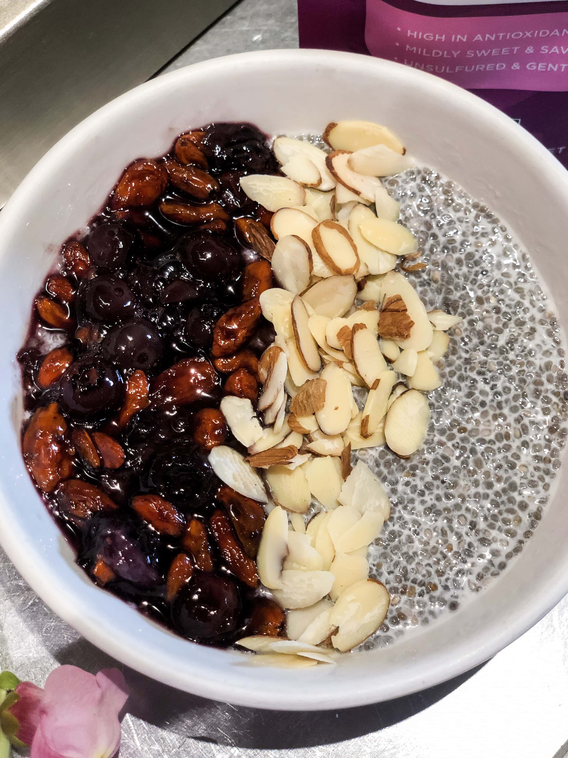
**will need to grip the cooked blueberry at column 207, row 608, how wide is it**
about 1.6 centimetres

**What's the physical length of the sliced almond at column 360, row 136?**
about 1.9 centimetres

**length the toasted almond slice at column 273, row 548 please**
about 1.8 centimetres

**The cooked blueberry at column 207, row 608 and the sliced almond at column 360, row 136: which is further from the camera?**
the sliced almond

**I'd like the distance from the camera to the toasted almond slice at column 273, row 548.**
about 18.1 centimetres

